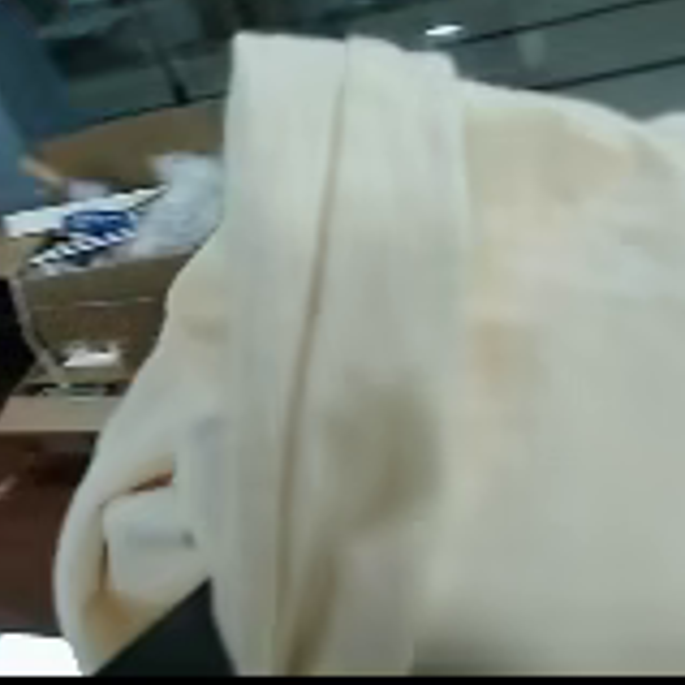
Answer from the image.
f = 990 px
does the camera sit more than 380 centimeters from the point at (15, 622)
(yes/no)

no

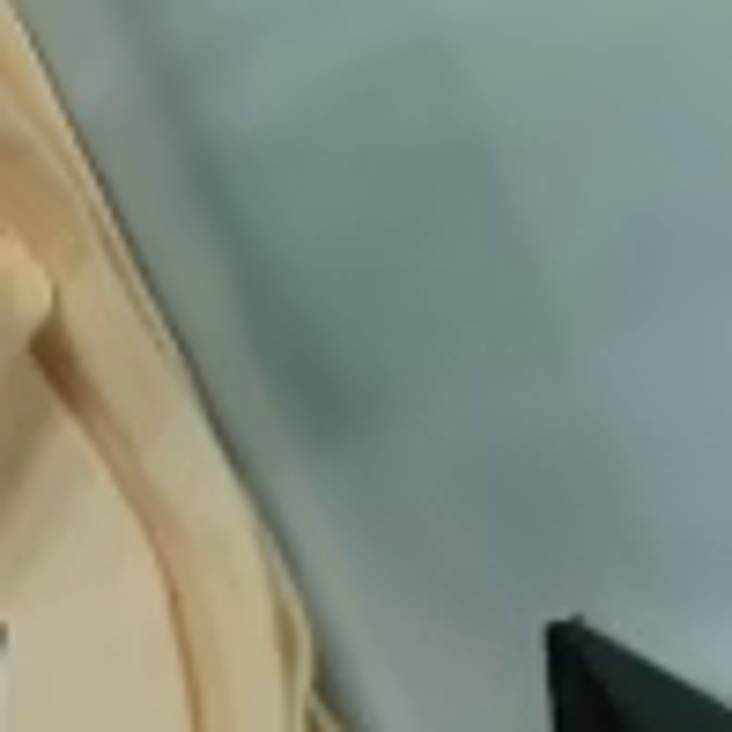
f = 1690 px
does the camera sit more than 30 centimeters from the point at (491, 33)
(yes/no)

no

